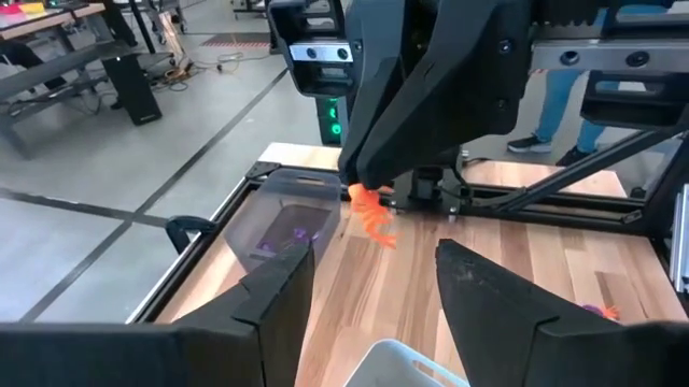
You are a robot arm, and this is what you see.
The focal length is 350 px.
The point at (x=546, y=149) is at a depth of 7.0 ft.
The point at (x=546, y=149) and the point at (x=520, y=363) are 7.9 ft apart.
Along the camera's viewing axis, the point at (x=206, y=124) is 9.6 ft out.
